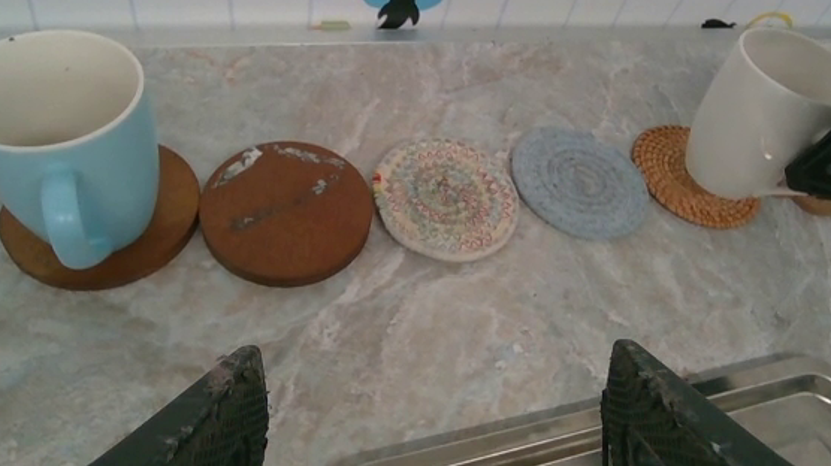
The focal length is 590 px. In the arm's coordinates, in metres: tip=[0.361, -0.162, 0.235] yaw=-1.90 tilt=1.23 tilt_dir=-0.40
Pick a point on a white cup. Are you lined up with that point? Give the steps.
White cup: at (771, 120)
Spot straight below the gripper: below the picture
Gap right in the picture ≈ 0.232 m
Gap up in the picture ≈ 0.223 m
Picture right, in the arm's axes = (cos(yaw), sin(yaw)) = (cos(-1.90), sin(-1.90)) = (-0.323, -0.946)
Picture up, in the arm's axes = (-sin(yaw), cos(yaw)) = (0.946, -0.323)
Move = gap right × picture right + gap up × picture up = 0.232 × (-0.323, -0.946) + 0.223 × (0.946, -0.323) = (0.136, -0.292) m
Goal = tip + move = (0.361, -0.162) + (0.136, -0.292) = (0.497, -0.454) m
Length of the move = √(0.136² + (-0.292)²) = 0.322 m
Lined up (within 0.02 m)? 0.322 ≥ 0.02, so no
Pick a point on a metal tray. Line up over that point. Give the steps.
Metal tray: at (547, 462)
Spot straight below the gripper: below the picture
Gap right in the picture ≈ 0.108 m
Gap up in the picture ≈ 0.056 m
Picture right, in the arm's axes = (cos(yaw), sin(yaw)) = (cos(-1.90), sin(-1.90)) = (-0.323, -0.946)
Picture up, in the arm's axes = (-sin(yaw), cos(yaw)) = (0.946, -0.323)
Move = gap right × picture right + gap up × picture up = 0.108 × (-0.323, -0.946) + 0.056 × (0.946, -0.323) = (0.018, -0.120) m
Goal = tip + move = (0.361, -0.162) + (0.018, -0.120) = (0.379, -0.282) m
Length of the move = √(0.018² + (-0.120)²) = 0.121 m
Lined up to begin with (within 0.02 m)? 0.121 ≥ 0.02, so no
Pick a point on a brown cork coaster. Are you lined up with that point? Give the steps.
Brown cork coaster: at (286, 211)
Spot straight below the gripper: below the picture
Gap right in the picture ≈ -0.052 m
Gap up in the picture ≈ 0.193 m
Picture right, in the arm's axes = (cos(yaw), sin(yaw)) = (cos(-1.90), sin(-1.90)) = (-0.323, -0.946)
Picture up, in the arm's axes = (-sin(yaw), cos(yaw)) = (0.946, -0.323)
Move = gap right × picture right + gap up × picture up = -0.052 × (-0.323, -0.946) + 0.193 × (0.946, -0.323) = (0.199, -0.013) m
Goal = tip + move = (0.361, -0.162) + (0.199, -0.013) = (0.560, -0.175) m
Length of the move = √(0.199² + (-0.013)²) = 0.199 m
Lined up (within 0.02 m)? 0.199 ≥ 0.02, so no
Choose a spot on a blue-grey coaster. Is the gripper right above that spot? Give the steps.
Blue-grey coaster: at (577, 181)
Spot straight below the gripper: below the picture
Gap right in the picture ≈ 0.156 m
Gap up in the picture ≈ 0.255 m
Picture right, in the arm's axes = (cos(yaw), sin(yaw)) = (cos(-1.90), sin(-1.90)) = (-0.323, -0.946)
Picture up, in the arm's axes = (-sin(yaw), cos(yaw)) = (0.946, -0.323)
Move = gap right × picture right + gap up × picture up = 0.156 × (-0.323, -0.946) + 0.255 × (0.946, -0.323) = (0.191, -0.230) m
Goal = tip + move = (0.361, -0.162) + (0.191, -0.230) = (0.552, -0.392) m
Length of the move = √(0.191² + (-0.230)²) = 0.299 m
Lined up (within 0.02 m)? 0.299 ≥ 0.02, so no
